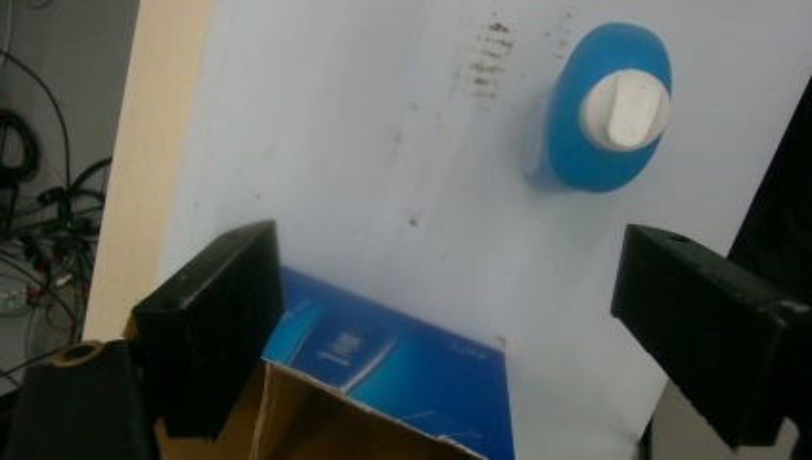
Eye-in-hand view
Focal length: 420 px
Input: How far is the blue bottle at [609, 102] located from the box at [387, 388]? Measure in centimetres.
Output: The blue bottle at [609, 102] and the box at [387, 388] sit about 20.2 cm from each other.
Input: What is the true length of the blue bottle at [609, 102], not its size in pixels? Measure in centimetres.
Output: The actual length of the blue bottle at [609, 102] is close to 7.8 cm.
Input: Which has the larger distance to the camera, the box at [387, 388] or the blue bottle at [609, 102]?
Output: Out of the box at [387, 388] and the blue bottle at [609, 102], the one further from the camera is the box.
